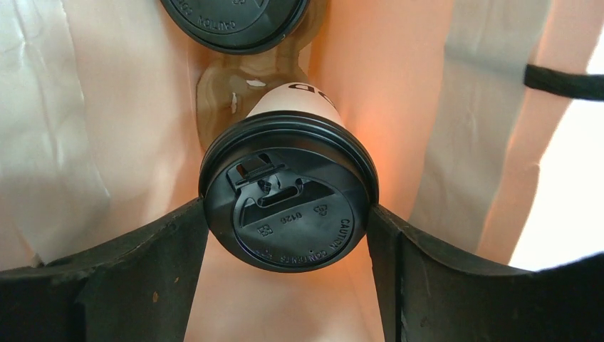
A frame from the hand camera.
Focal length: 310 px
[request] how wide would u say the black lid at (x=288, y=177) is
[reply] 0.082 meters
